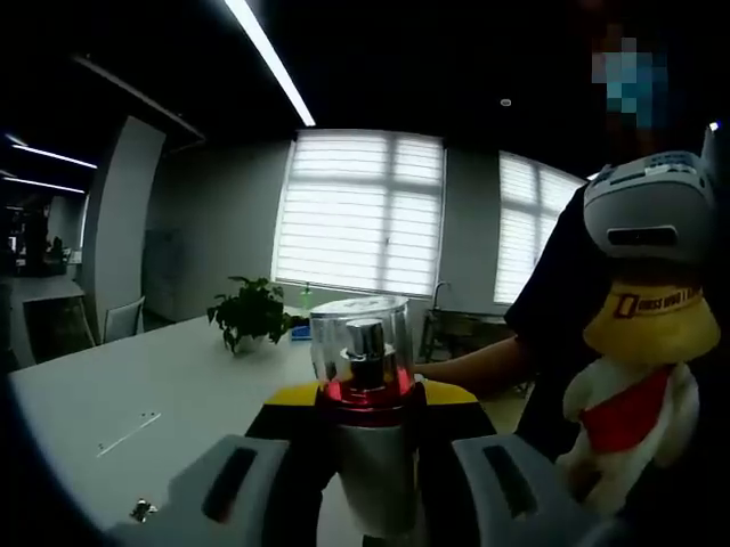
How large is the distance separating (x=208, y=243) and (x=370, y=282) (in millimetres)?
2093

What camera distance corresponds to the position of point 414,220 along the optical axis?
8.149ft

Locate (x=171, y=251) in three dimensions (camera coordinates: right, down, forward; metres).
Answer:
(-2.806, -0.301, 2.534)

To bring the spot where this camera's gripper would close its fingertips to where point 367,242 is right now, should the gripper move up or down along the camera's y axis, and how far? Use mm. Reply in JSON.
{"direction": "up", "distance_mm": 369}

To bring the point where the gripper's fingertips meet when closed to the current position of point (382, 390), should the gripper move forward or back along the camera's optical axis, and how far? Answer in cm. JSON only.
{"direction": "back", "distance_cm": 4.6}

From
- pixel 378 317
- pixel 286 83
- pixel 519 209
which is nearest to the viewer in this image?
pixel 378 317

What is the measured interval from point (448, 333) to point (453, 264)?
725mm

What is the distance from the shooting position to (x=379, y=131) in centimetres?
246.6

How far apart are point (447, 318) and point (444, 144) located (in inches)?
76.08

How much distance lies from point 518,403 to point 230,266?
11.599ft

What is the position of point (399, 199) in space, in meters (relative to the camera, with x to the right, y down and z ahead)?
(0.314, -0.776, 2.484)

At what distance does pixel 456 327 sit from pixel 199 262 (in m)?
3.117

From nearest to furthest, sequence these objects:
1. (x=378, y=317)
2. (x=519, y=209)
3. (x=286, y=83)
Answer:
(x=378, y=317)
(x=286, y=83)
(x=519, y=209)

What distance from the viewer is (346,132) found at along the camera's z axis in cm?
248.2

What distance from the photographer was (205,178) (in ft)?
8.264

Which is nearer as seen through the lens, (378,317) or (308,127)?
(378,317)

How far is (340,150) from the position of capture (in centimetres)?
249.5

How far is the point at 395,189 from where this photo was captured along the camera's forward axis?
248.3 cm

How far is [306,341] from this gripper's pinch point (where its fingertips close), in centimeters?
123.4

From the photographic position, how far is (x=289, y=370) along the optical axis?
0.879 meters

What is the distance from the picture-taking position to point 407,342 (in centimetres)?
8.6

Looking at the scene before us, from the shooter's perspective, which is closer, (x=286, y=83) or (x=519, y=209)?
(x=286, y=83)

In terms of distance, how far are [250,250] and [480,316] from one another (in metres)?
2.645

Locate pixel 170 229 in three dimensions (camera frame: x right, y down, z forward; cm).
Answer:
(-286.6, -61.6, 252.9)

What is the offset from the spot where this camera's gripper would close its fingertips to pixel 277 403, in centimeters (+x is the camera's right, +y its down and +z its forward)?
(-3.4, 0.2, -4.4)

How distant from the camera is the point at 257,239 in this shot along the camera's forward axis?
8.242 ft
